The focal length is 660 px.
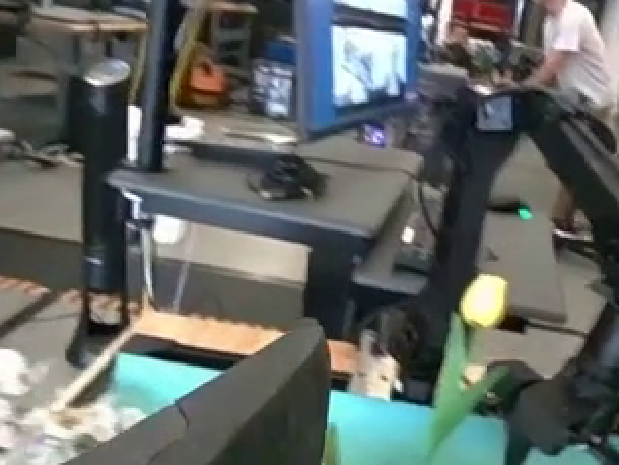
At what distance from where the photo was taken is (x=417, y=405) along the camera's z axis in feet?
2.61

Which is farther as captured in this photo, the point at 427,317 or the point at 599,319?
the point at 427,317

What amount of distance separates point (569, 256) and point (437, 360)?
347.9cm

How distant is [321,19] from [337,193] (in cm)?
30.1

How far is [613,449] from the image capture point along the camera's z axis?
49.6cm

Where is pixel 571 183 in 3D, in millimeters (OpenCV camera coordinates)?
(228, -43, 547)

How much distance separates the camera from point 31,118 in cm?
453.1

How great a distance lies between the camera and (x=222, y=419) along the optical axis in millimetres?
73

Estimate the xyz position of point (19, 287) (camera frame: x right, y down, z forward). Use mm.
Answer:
(-1132, 219, 2848)

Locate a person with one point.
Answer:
(573, 35)

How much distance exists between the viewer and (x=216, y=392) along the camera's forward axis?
8.1cm

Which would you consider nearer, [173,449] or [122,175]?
[173,449]

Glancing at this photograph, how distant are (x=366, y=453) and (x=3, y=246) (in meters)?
2.82

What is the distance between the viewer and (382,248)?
112.7 cm

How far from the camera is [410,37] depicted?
1.44 m

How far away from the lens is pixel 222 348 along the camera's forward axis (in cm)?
92.8

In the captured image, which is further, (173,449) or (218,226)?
(218,226)

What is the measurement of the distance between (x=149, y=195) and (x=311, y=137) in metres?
0.29
